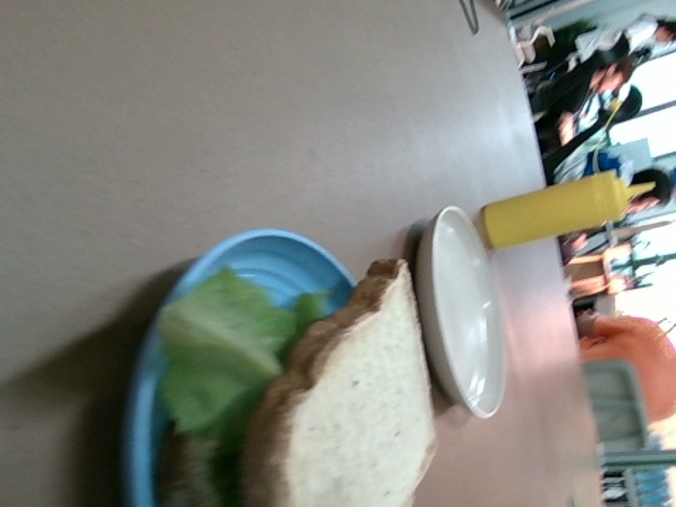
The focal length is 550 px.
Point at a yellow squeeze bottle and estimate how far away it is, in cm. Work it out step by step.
Location: (586, 203)
Edges: (563, 182), (575, 229)
Apparent size = sqrt((575 - 563)^2 + (229 - 182)^2) = 49 px
Real size: about 6.1 cm
Depth = focal length * real size / apparent size = 550 * 6.1 / 49 = 68.5 cm
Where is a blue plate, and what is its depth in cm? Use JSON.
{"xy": [277, 259], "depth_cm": 27.1}
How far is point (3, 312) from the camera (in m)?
0.165
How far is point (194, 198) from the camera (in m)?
0.249
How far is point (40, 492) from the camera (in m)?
0.166
